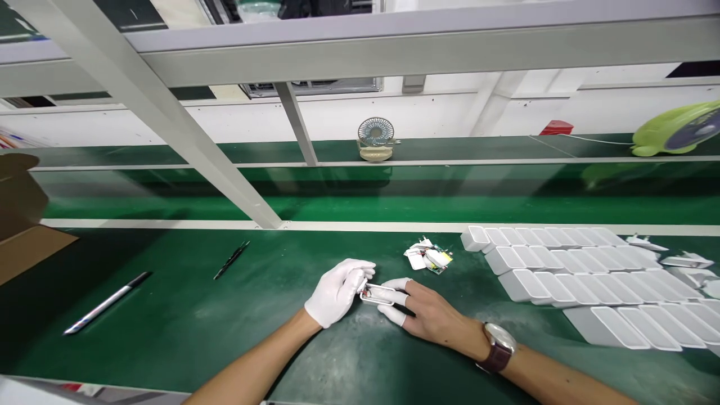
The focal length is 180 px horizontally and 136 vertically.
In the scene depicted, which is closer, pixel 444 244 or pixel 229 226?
pixel 444 244

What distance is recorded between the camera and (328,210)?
557 mm

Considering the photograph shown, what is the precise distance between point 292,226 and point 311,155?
0.440 m

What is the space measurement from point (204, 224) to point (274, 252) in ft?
0.958

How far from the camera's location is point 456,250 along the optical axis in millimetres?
419

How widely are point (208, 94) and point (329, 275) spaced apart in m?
2.880

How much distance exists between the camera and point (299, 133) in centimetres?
66.8

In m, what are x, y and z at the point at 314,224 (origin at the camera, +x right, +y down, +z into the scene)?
(-0.135, 0.077, 0.495)

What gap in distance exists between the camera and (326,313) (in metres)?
0.261

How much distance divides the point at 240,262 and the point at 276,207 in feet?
0.783

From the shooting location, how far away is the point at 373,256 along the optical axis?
1.346 feet

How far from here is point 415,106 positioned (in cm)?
188.0

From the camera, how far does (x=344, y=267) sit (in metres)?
0.299

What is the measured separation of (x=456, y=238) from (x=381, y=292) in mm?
269

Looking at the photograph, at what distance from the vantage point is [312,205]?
58.7 centimetres

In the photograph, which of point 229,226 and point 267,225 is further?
point 229,226

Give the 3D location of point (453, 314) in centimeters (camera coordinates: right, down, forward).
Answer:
(13.7, 22.1, 26.6)

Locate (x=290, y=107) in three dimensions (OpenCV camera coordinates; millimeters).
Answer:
(-242, -425, 584)

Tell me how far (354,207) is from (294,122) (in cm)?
45.5

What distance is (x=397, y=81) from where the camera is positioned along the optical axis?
1.674 meters
